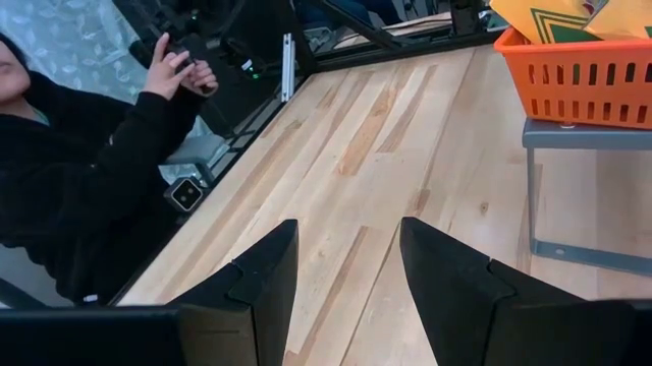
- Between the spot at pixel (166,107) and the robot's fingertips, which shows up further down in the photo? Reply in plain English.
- The robot's fingertips are further down in the photo.
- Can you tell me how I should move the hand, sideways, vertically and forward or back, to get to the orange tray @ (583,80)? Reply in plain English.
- About 125mm to the right, 45mm up and 84mm forward.
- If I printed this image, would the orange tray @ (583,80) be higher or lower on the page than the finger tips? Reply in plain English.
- In the image, the orange tray @ (583,80) appears higher than the finger tips.
